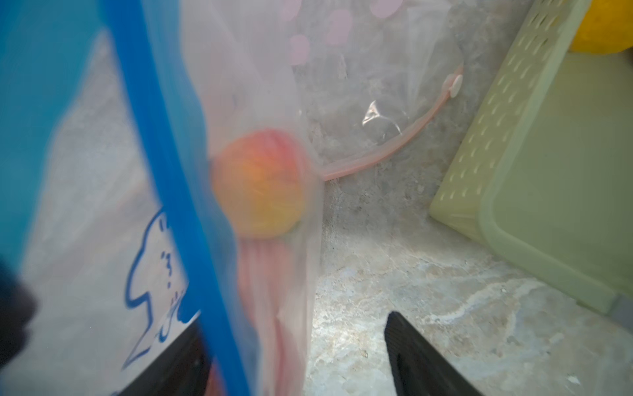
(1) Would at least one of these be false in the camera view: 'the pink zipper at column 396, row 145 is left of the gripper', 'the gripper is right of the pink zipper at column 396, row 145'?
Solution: yes
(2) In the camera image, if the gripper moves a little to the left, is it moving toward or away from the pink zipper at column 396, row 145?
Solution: away from
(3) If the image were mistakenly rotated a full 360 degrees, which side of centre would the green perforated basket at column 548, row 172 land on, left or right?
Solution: right
